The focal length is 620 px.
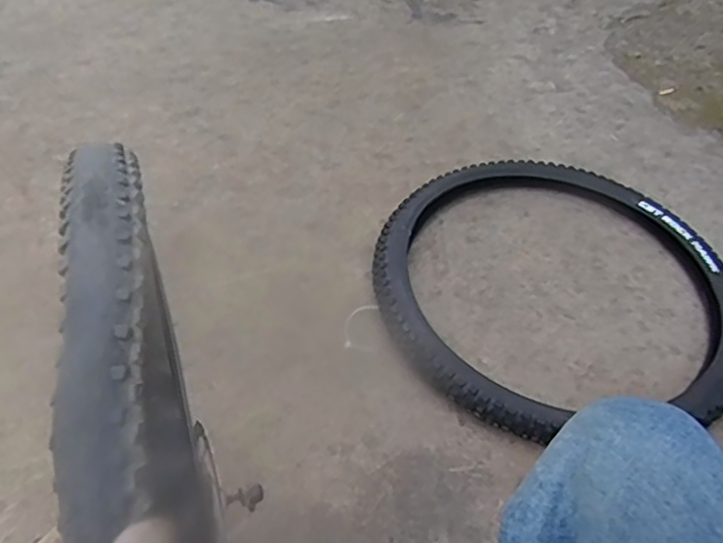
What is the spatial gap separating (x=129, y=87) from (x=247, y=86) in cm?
30.7

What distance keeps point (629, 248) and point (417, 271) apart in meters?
0.467

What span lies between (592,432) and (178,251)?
989mm

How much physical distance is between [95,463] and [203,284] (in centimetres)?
91.6

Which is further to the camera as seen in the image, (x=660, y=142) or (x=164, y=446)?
(x=660, y=142)

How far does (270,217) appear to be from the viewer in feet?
4.312

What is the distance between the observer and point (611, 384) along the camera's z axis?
1.087m

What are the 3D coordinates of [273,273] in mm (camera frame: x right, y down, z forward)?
(-168, 5, 1192)

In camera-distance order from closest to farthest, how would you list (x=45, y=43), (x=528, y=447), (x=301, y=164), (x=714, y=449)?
(x=714, y=449), (x=528, y=447), (x=301, y=164), (x=45, y=43)

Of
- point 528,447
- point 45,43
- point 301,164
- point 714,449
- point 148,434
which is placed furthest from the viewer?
point 45,43

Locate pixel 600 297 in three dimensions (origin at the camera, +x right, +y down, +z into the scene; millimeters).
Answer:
(467, 51, 1225)

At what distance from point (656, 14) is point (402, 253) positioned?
1334 millimetres

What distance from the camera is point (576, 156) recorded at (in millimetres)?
1523

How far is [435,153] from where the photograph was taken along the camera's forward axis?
1.514 m

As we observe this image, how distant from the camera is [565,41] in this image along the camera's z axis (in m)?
1.912

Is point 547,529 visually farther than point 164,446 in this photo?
Yes

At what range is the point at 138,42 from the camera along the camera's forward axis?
1.793 metres

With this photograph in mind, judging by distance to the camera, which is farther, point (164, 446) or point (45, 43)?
point (45, 43)

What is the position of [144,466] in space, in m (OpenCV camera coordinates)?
(-0.104, 0.093, 0.298)

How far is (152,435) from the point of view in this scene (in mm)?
304

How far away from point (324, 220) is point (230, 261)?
0.743ft

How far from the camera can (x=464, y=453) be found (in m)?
0.975

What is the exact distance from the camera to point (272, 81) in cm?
166.7
